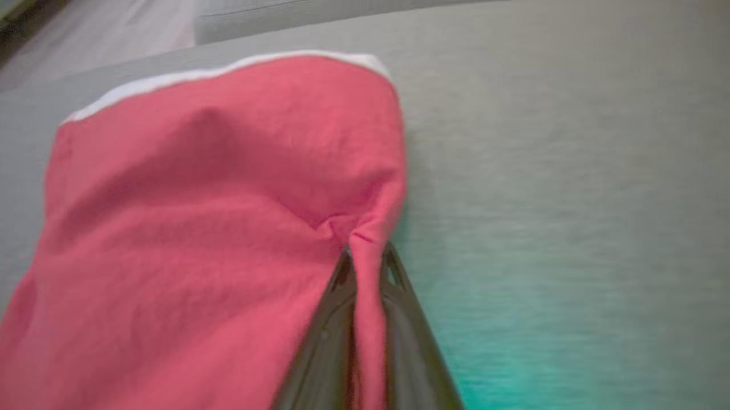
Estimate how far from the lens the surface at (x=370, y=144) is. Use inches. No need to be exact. Depth: 4 in.
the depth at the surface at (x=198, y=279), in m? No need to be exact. Maybe 0.10 m.
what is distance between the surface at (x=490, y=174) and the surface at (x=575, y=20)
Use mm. Just about 161 mm.
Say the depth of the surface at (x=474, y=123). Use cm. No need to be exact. That's 14 cm.
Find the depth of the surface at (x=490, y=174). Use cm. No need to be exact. Estimated at 13 cm.
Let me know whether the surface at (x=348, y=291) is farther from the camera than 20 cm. Nope.
